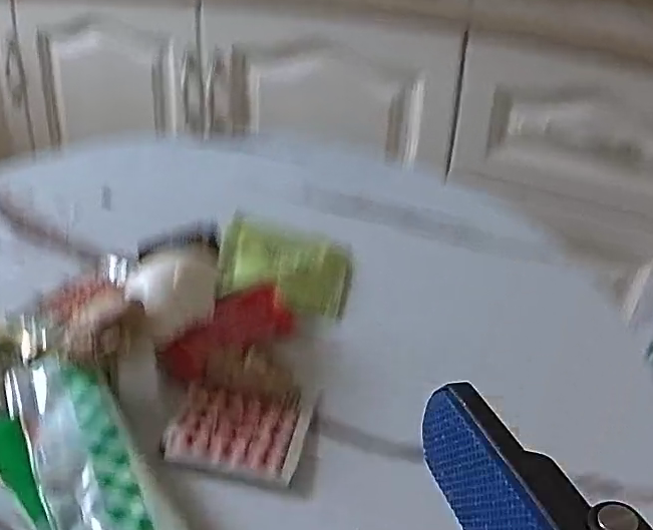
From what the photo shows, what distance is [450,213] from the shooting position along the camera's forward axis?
49.0cm

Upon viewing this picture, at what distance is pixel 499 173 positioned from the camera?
0.891m

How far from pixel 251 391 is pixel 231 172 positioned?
25.4 cm

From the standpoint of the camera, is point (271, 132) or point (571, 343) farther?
point (271, 132)

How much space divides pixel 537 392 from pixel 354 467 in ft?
0.391

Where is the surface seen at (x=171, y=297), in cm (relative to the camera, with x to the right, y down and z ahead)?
(-7.9, 1.7, 31.0)

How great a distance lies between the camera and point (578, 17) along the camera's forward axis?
0.791 m

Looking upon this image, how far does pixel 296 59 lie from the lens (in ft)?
2.925

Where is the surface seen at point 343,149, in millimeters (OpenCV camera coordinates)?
(17, -106, 573)

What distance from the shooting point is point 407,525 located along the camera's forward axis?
26.2cm

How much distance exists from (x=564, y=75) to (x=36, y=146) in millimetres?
992

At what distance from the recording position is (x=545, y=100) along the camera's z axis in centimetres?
81.2

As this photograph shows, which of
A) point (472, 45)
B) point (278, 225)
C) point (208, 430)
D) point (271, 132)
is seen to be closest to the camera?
point (208, 430)

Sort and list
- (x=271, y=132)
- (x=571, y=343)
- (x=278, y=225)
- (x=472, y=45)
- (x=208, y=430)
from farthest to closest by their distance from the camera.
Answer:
(x=271, y=132) → (x=472, y=45) → (x=278, y=225) → (x=571, y=343) → (x=208, y=430)

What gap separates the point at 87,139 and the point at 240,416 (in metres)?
0.953

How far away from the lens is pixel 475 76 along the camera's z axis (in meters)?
0.826

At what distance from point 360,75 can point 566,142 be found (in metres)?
0.316

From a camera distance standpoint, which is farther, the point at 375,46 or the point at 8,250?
the point at 375,46

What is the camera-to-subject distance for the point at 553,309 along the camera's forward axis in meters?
0.400

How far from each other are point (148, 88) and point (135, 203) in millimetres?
606

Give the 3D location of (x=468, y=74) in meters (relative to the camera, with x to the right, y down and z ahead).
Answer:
(0.208, -0.256, 0.828)

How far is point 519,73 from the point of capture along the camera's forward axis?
80.4 centimetres

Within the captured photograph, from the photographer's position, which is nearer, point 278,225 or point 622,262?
point 278,225
